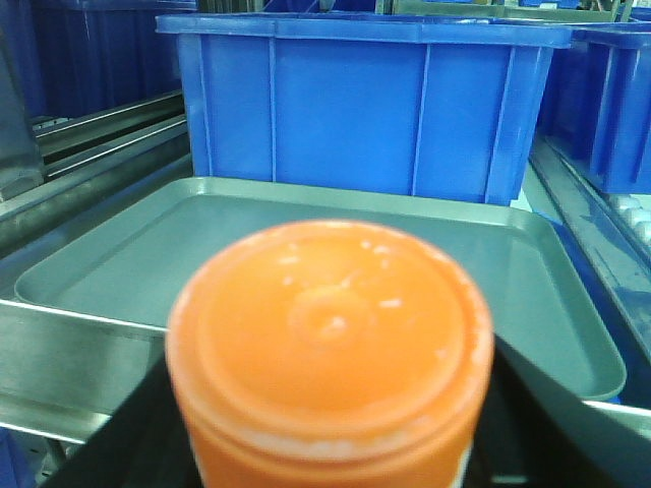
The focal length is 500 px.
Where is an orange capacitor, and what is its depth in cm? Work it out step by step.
Position in the image: (331, 350)
Opposite edges: (167, 353), (493, 353)
Span in pixels = 493 − 167 = 326 px
True span ≈ 5.2 cm
Depth = focal length × true span ÷ span in pixels = 500 × 5.2 ÷ 326 = 8.0 cm
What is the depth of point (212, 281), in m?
0.088
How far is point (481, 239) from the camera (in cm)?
42.7
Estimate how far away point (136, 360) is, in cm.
27.2
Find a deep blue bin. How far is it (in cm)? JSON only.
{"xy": [356, 103], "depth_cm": 45.1}
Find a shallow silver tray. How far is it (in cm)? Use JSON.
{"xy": [121, 263], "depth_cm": 37.1}
